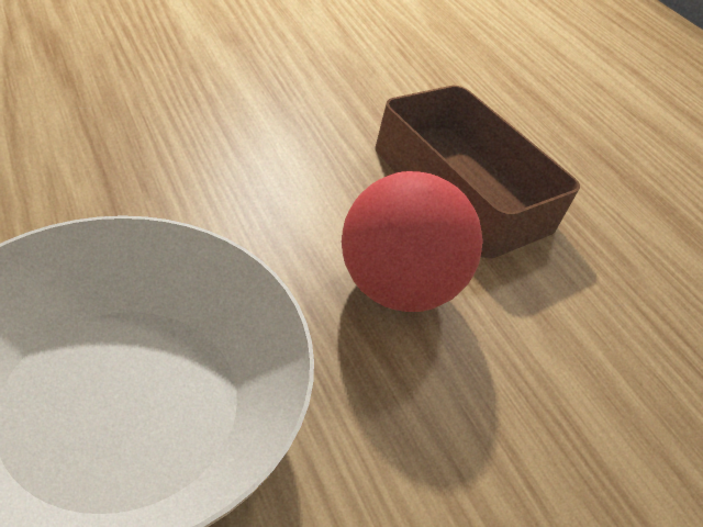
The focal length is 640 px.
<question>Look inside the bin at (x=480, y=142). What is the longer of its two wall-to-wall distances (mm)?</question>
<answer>around 110 mm</answer>
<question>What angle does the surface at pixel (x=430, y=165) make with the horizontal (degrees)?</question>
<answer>around 90°</answer>
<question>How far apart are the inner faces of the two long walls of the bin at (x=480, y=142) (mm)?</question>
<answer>around 63 mm</answer>
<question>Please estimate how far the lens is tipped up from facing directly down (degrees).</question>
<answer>around 45°</answer>
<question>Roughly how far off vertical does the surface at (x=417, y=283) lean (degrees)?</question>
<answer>around 11°</answer>
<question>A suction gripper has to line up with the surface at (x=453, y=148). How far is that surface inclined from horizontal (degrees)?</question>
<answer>around 0°</answer>
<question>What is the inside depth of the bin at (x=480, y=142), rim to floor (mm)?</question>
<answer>around 32 mm</answer>
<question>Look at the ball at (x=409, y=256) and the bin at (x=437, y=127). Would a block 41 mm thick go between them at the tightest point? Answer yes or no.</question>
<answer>no</answer>
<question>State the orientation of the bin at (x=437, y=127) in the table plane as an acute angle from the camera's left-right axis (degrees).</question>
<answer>around 56°</answer>
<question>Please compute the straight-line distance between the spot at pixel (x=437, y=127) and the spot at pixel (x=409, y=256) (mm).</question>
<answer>around 191 mm</answer>
